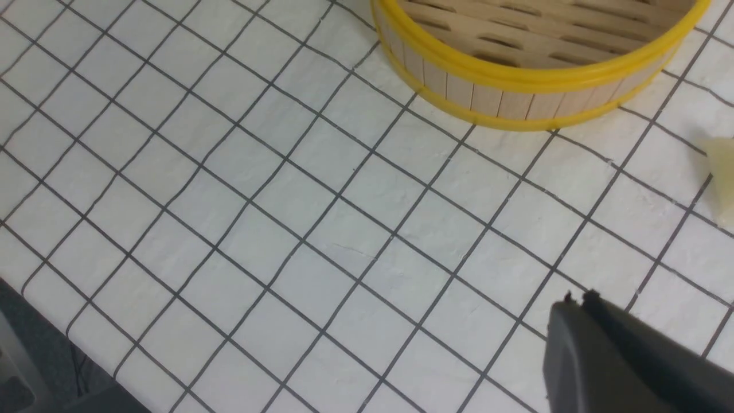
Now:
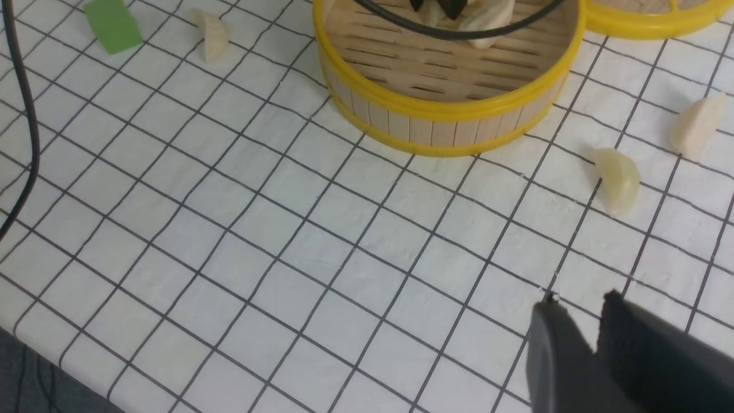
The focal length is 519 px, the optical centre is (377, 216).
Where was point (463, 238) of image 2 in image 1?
[525, 236]
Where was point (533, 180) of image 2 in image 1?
[623, 169]
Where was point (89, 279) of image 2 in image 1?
[99, 243]
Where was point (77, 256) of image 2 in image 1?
[87, 215]
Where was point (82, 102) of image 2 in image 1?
[97, 33]
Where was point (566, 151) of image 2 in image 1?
[671, 134]
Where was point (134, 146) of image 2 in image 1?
[152, 91]
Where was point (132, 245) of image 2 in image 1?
[145, 209]
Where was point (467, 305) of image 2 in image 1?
[521, 321]
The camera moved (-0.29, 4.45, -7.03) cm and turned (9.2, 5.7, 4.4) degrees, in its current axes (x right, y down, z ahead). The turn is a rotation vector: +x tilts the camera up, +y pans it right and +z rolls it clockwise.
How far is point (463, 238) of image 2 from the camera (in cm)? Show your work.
In image 1: (525, 236)
Lens distortion: small
Corrected for the turn = (525, 236) rotated by (-9.2, -5.7, -4.4) degrees = (477, 310)
Parallax in y = 310 - 238 = 72 px
Pixels from centre = 310 - 216 = 94 px
Depth = (focal length * move down - pixels from centre * move ahead) / parallax = (519 * 4.45 - 94 * (-7.03)) / 72 = (2309.55 - (-660.82)) / 72 = 2970.37 / 72 = 41.3 cm
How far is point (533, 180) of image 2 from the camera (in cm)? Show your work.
In image 1: (623, 169)
Lens distortion: small
Corrected for the turn = (623, 169) rotated by (-9.2, -5.7, -4.4) degrees = (561, 237)
Parallax in y = 237 - 180 = 57 px
Pixels from centre = 237 - 216 = 21 px
Depth = (focal length * move down - pixels from centre * move ahead) / parallax = (519 * 4.45 - 21 * (-7.03)) / 57 = (2309.55 - (-147.63)) / 57 = 2457.18 / 57 = 43.1 cm
